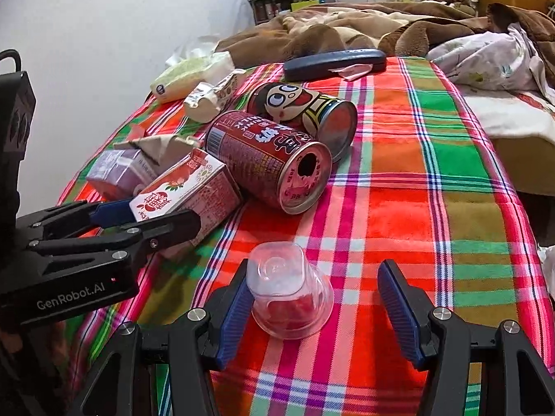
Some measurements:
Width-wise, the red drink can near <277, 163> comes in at 4.7 cm.
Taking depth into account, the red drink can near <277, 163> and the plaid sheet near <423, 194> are 9.8 cm apart.
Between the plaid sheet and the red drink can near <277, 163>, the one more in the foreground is the red drink can.
